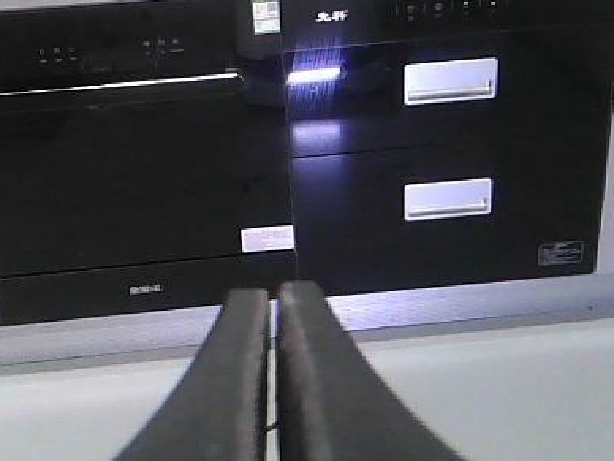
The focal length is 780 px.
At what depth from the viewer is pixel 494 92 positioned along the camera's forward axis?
1.404 meters

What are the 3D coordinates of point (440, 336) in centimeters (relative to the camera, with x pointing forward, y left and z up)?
(164.1, -26.7, -21.1)

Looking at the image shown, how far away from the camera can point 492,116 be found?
4.678 feet

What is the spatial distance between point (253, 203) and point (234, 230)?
6.7 cm

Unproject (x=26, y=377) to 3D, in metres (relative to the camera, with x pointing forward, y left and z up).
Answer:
(1.574, 0.554, -0.288)

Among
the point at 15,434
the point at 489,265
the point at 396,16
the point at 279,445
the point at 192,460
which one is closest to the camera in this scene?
the point at 192,460

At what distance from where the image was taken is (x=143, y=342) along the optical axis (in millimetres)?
1604

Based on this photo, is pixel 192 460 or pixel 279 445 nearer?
pixel 192 460

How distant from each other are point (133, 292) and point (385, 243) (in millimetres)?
494

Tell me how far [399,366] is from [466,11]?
68.3 centimetres

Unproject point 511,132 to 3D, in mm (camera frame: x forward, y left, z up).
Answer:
(1447, -372, 179)

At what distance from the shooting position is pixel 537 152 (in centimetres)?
147.4

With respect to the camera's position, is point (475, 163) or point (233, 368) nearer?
point (233, 368)

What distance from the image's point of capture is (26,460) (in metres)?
1.385

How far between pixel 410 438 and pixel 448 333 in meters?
1.605

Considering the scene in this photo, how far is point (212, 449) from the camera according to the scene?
0.077 metres

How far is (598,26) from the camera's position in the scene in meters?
1.359

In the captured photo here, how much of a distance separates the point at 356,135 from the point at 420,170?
142mm

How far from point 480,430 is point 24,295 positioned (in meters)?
0.861

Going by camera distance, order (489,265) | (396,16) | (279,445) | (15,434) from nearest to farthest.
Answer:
(279,445)
(396,16)
(15,434)
(489,265)

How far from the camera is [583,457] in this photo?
1356 millimetres

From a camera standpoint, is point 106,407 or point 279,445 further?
point 106,407

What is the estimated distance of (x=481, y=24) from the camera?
4.384ft
